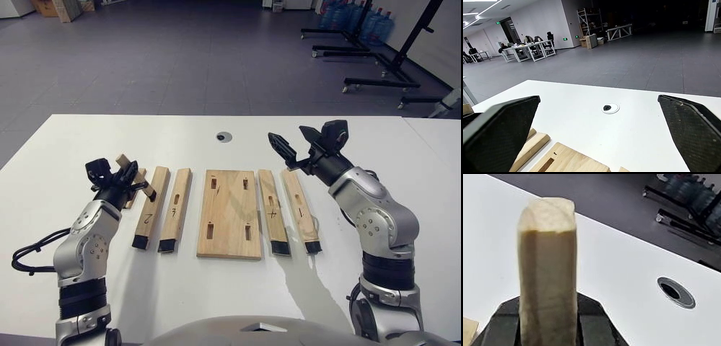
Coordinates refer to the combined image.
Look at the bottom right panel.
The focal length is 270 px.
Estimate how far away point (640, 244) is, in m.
0.456
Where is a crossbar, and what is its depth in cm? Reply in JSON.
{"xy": [548, 250], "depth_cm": 5.7}
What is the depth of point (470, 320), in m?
0.191
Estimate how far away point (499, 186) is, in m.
0.400
